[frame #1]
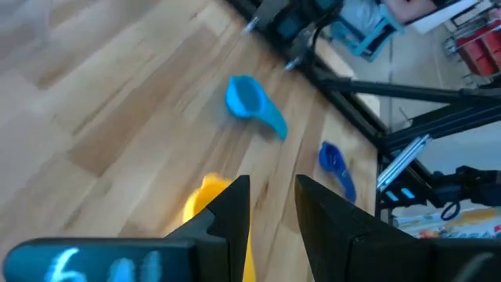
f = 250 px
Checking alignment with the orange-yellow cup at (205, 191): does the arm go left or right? left
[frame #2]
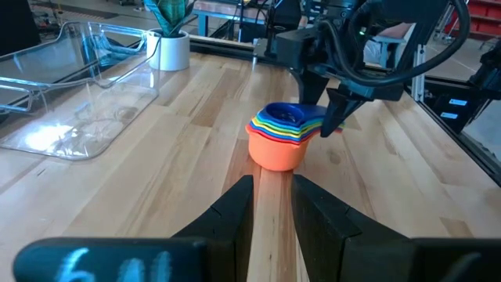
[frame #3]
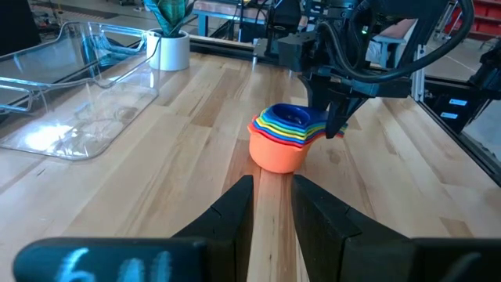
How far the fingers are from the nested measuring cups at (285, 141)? 20 cm
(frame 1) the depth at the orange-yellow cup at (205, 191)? 28 cm
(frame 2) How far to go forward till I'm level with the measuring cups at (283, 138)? 19 cm
